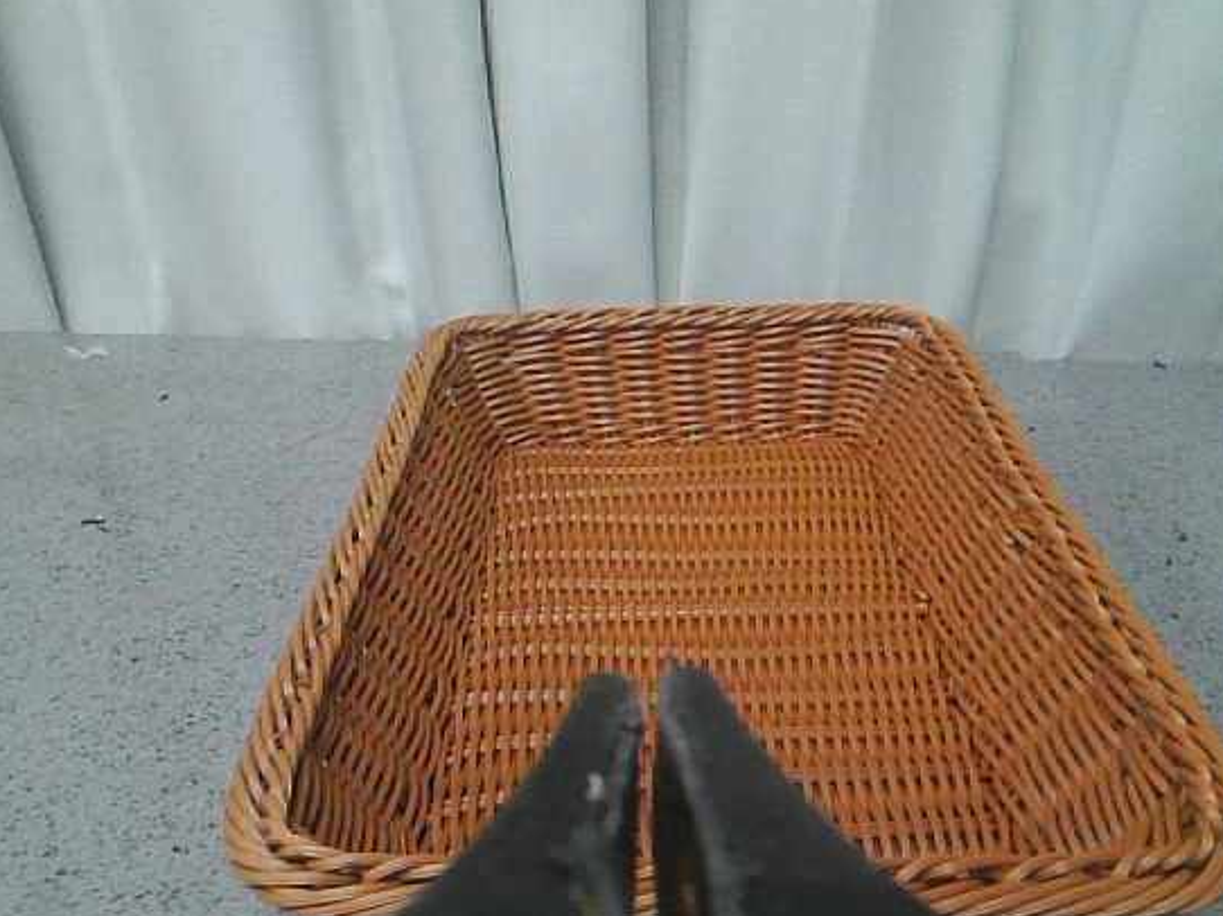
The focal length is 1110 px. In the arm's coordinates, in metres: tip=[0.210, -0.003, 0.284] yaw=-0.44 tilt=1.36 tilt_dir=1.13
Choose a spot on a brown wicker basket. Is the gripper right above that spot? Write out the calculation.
Brown wicker basket: at (793, 499)
Going straight down, the gripper lands: below the image
Offset right in the image ≈ 0.076 m
Offset up in the image ≈ 0.323 m
Image right, in the arm's axes = (cos(yaw), sin(yaw)) = (cos(-0.44), sin(-0.44)) = (0.905, -0.426)
Image up, in the arm's axes = (-sin(yaw), cos(yaw)) = (0.426, 0.905)
Move = offset right × image right + offset up × image up = 0.076 × (0.905, -0.426) + 0.323 × (0.426, 0.905) = (0.206, 0.260) m
Target = tip + move = (0.210, -0.003) + (0.206, 0.260) = (0.416, 0.257) m
Distance to move = √(0.206² + 0.260²) = 0.332 m
Lined up (within 0.02 m)? 0.332 ≥ 0.02, so no
